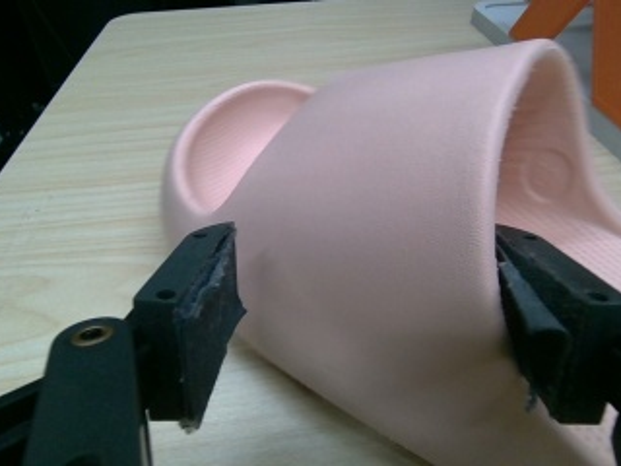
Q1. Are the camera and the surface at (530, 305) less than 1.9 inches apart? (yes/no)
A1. no

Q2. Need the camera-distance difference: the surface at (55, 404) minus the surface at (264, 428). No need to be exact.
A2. -3 inches

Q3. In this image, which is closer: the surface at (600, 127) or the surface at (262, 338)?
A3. the surface at (262, 338)

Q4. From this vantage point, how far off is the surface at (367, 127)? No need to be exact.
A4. 4 inches

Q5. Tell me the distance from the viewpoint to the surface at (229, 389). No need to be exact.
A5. 5 inches

